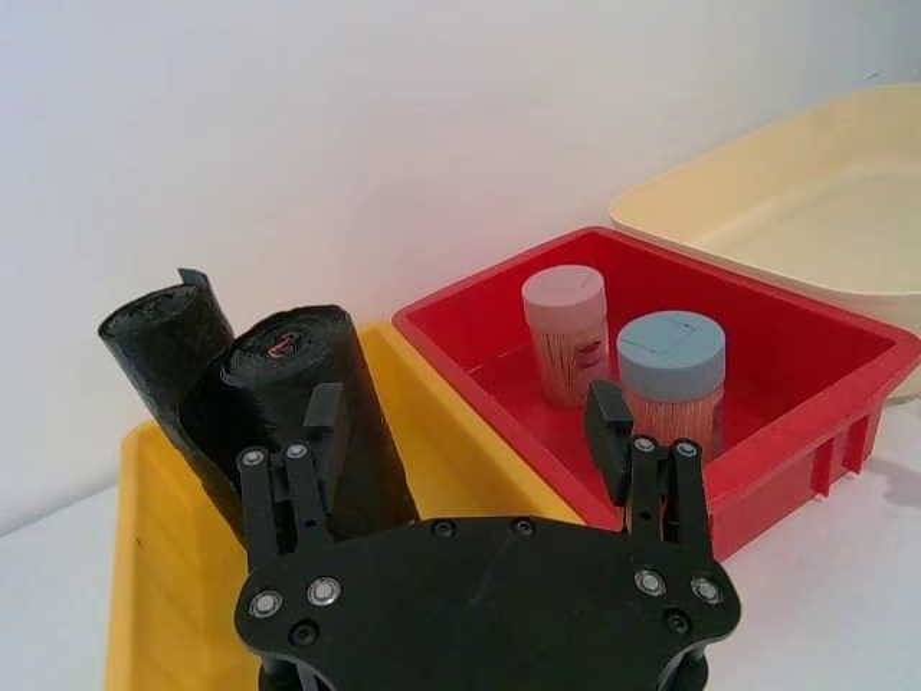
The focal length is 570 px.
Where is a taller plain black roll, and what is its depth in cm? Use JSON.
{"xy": [159, 346], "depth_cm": 23.8}
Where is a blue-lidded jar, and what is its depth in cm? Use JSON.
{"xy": [671, 375], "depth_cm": 25.0}
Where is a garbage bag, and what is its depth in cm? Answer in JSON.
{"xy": [285, 386], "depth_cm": 17.6}
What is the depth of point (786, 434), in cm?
23.1
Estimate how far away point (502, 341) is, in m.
0.434
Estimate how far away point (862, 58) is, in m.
0.652
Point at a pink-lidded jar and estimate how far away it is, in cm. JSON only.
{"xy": [566, 339], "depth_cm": 32.9}
